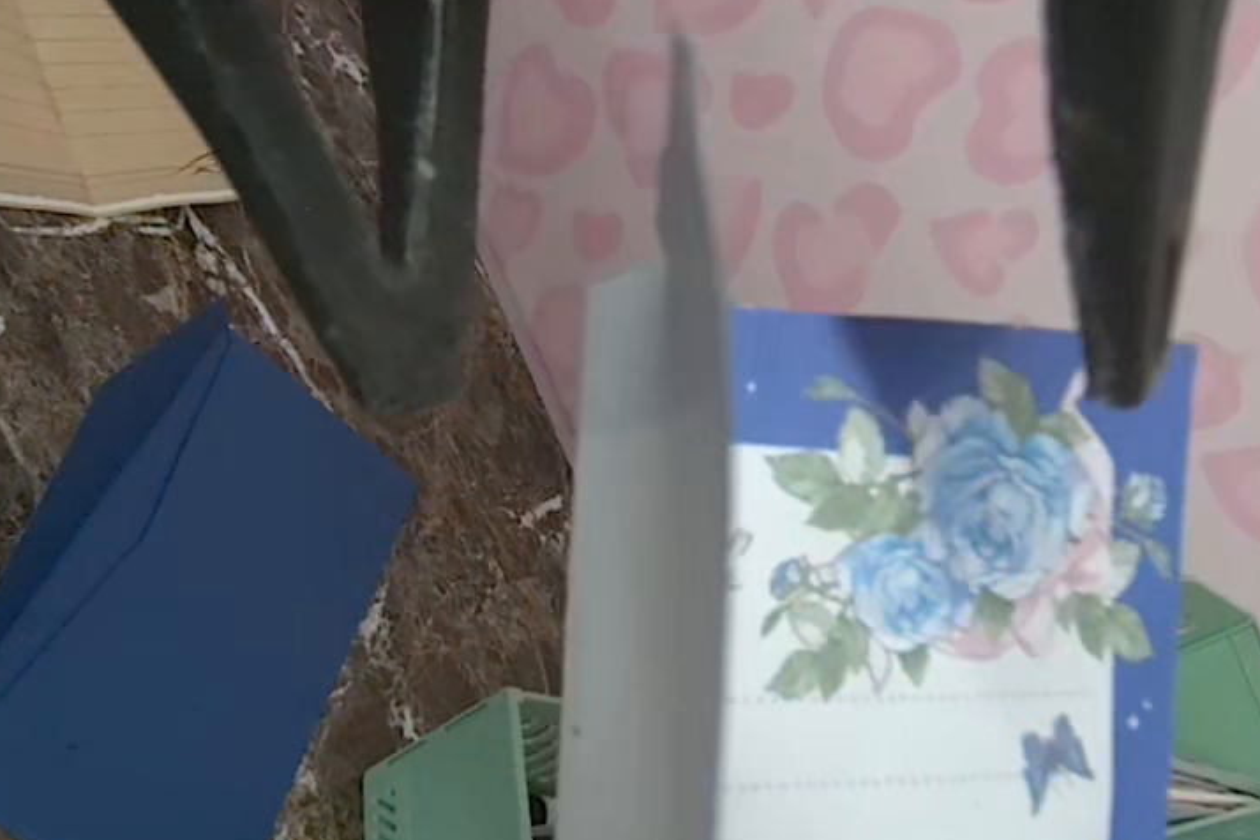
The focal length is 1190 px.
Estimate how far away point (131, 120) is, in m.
0.524
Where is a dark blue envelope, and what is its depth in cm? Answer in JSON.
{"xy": [115, 727], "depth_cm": 40.6}
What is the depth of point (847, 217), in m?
0.612
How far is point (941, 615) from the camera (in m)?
0.141
